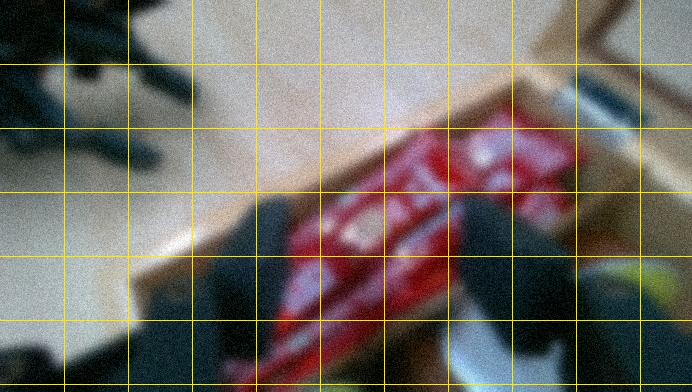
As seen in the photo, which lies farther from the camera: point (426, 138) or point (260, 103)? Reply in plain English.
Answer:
Point (260, 103).
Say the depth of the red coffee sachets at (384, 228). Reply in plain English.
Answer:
Approximately 5.7 inches.
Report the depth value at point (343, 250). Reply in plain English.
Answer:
Approximately 5.7 inches.
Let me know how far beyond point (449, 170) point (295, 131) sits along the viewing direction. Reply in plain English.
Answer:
Approximately 4.7 inches.
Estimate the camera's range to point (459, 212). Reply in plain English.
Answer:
That's 5.8 inches.
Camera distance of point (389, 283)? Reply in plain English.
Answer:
Roughly 5.8 inches from the viewpoint.
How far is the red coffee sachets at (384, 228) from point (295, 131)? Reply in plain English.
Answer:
Somewhere around 5.8 inches.
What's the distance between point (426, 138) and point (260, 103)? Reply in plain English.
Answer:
About 6.7 inches, straight-line.
